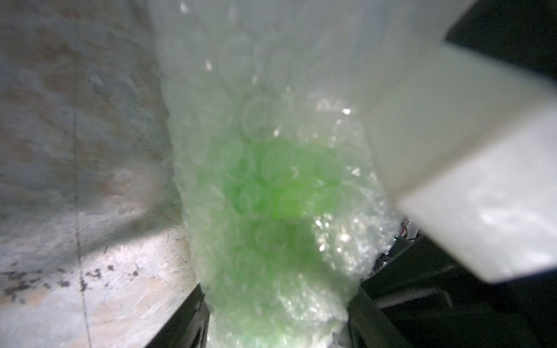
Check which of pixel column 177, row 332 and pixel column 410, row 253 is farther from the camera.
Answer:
pixel column 410, row 253
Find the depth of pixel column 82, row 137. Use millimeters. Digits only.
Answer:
75
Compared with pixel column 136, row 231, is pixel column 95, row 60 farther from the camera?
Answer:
no
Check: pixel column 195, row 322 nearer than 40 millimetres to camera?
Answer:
no
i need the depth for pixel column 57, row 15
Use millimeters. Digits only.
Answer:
62
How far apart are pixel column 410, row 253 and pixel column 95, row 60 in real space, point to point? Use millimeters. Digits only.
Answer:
156
